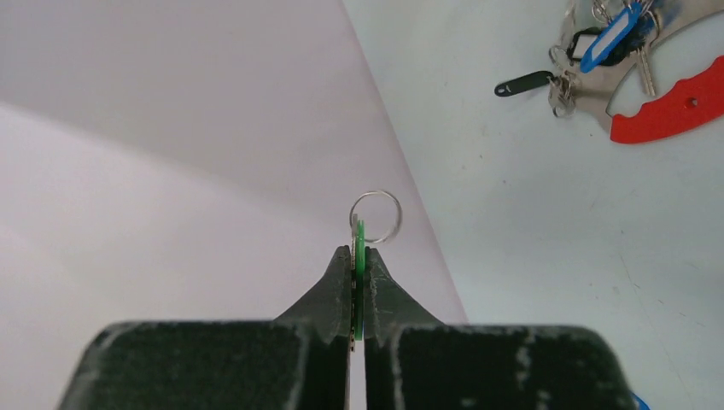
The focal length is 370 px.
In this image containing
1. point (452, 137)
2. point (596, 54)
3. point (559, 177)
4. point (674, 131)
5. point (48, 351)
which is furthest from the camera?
point (48, 351)

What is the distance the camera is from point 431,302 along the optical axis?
679mm

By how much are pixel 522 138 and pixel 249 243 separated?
1.522ft

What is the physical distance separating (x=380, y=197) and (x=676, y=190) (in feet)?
1.556

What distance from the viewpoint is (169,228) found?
2.004 ft

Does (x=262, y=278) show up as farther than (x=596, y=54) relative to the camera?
Yes

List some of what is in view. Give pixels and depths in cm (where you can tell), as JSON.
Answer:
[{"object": "green-tagged key", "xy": [360, 233]}, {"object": "red-banded keyring", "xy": [674, 107]}, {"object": "table", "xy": [512, 256], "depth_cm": 46.3}]

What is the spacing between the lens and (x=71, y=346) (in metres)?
0.559

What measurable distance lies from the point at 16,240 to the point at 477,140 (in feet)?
2.296

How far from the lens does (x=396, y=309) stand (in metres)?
0.081

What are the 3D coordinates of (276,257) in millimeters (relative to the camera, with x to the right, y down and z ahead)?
(-154, 90, 639)

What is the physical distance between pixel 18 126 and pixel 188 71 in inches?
10.85

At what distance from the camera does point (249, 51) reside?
0.672 m

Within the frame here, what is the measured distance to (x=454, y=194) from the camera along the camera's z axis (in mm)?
554

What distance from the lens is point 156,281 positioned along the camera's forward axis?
0.597 meters

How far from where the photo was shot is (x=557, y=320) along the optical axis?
0.422 meters

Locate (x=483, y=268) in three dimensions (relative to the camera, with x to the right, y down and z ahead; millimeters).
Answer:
(179, 95, 551)

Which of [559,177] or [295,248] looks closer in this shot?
[559,177]
